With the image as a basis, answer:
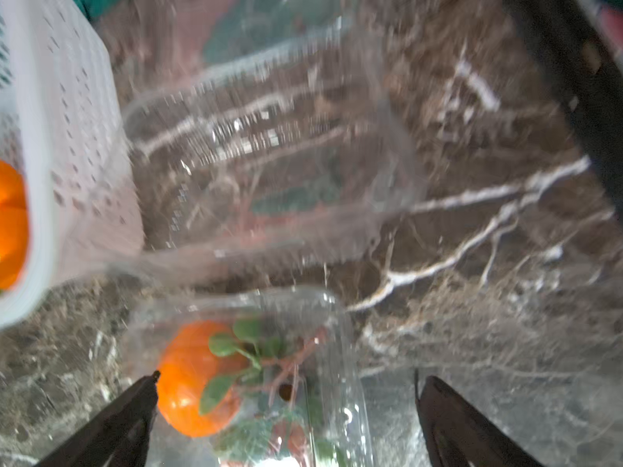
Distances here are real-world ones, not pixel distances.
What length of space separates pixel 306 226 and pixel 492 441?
0.494 ft

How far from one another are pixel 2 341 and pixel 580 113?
524 mm

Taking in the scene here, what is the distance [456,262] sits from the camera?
0.600 ft

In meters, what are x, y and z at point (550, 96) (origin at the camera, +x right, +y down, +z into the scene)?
(0.148, -0.079, 0.181)

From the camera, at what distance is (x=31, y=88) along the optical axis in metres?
0.122

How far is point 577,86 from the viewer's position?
0.180m

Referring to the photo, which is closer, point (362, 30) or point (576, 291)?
point (576, 291)

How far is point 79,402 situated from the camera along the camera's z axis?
222 millimetres

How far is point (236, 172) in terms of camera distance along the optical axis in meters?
0.212

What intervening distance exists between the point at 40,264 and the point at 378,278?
19.3 centimetres

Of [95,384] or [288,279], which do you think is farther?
[95,384]

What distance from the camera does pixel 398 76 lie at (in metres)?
0.197

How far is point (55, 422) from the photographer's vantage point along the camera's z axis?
224 mm

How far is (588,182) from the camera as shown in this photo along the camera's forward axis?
0.572 ft

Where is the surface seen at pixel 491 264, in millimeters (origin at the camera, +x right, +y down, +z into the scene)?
(114, 19, 180)

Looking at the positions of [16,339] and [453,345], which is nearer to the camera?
[453,345]

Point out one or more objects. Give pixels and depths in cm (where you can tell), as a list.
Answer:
- empty container (267, 162): 20.8 cm
- leafy orange (191, 376)

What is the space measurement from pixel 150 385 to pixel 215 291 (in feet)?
0.414
